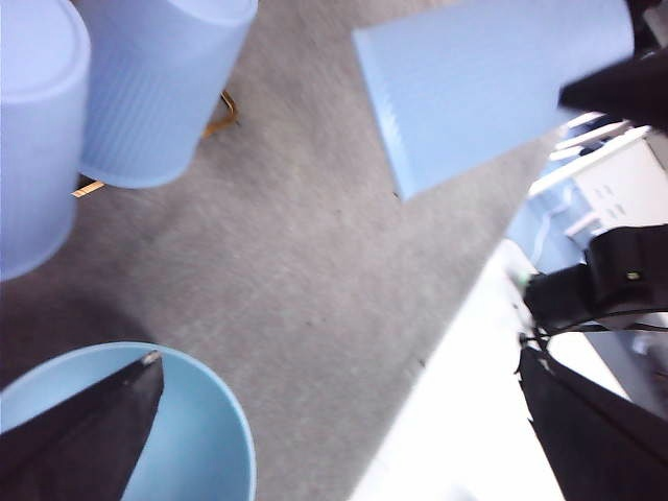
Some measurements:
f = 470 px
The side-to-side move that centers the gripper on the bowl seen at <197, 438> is 3.2 inches to the left.
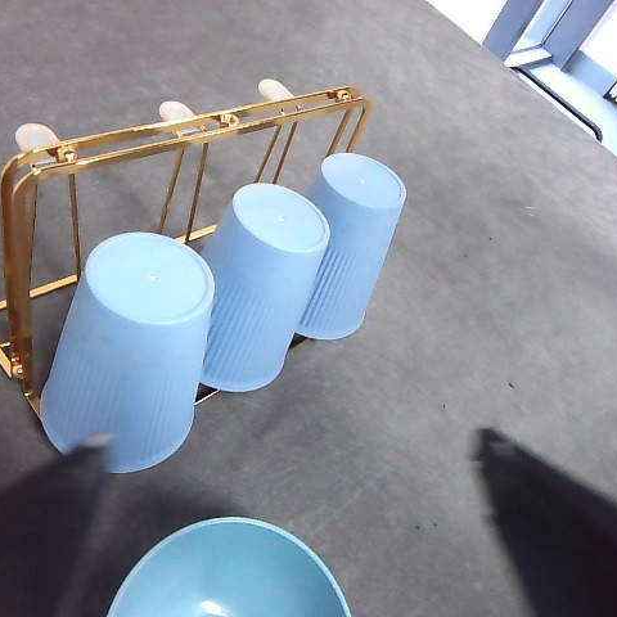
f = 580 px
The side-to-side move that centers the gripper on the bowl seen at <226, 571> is 1.5 inches to the left.
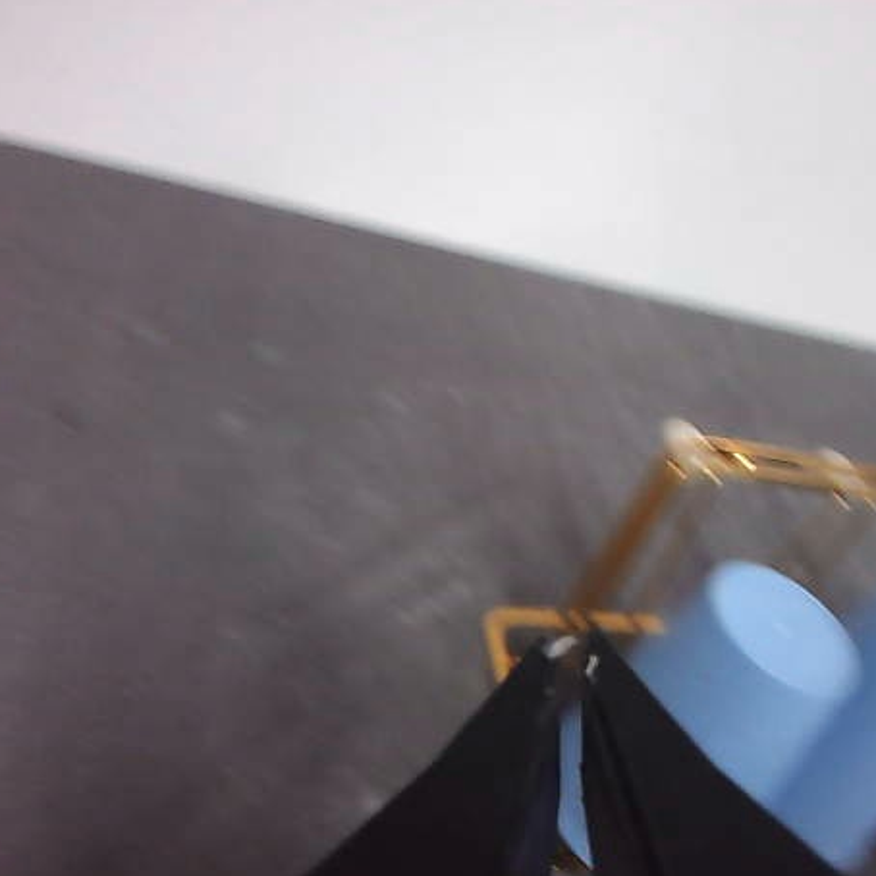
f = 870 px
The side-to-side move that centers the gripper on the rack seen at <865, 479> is 4.6 inches to the right.
